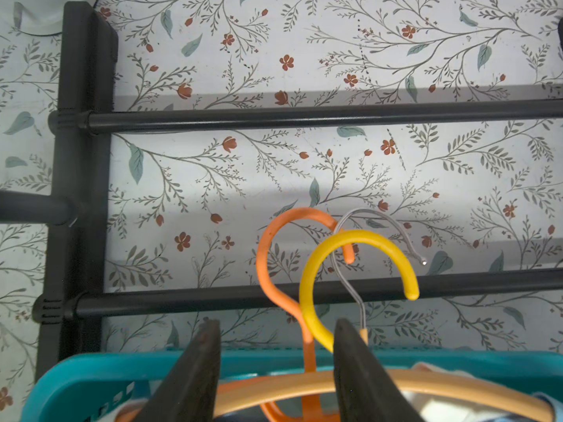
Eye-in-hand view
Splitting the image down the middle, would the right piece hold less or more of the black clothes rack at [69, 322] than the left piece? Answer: Less
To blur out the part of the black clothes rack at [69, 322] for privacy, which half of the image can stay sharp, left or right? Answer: Right
